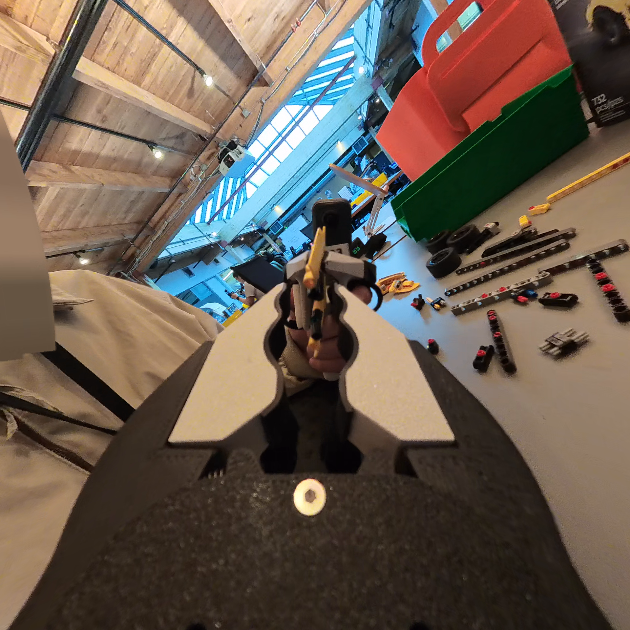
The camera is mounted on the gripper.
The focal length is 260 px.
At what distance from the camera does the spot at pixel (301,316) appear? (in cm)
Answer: 21.1
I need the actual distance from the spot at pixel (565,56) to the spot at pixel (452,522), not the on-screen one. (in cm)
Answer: 88.2
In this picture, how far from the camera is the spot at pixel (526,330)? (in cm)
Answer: 20.9
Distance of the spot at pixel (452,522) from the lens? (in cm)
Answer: 4.6
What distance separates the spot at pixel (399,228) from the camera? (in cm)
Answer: 84.9
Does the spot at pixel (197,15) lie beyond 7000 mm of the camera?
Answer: No.
